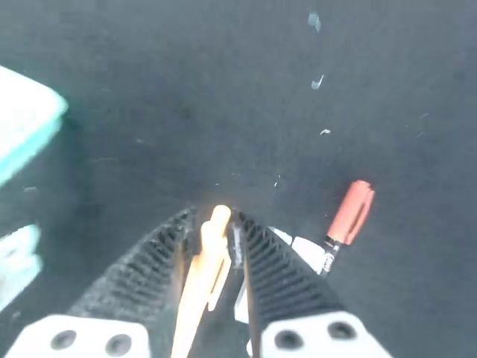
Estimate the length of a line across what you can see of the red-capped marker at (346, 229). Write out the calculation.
True size ≈ 1.7 cm
Opposite edges: (332, 222), (356, 234)
Size in the image = sqrt((356 - 332)^2 + (234 - 222)^2) = 27 px
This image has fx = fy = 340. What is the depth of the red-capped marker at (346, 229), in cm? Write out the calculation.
Depth = focal length * true size / size in the image = 340 * 1.7 / 27 = 21.4 cm
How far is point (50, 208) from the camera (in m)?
0.211
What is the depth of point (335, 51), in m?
0.209
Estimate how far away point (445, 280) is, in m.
0.236
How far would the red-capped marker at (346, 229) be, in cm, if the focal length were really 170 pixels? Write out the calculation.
Depth = focal length * true size / size in the image = 170 * 1.7 / 27 = 10.7 cm
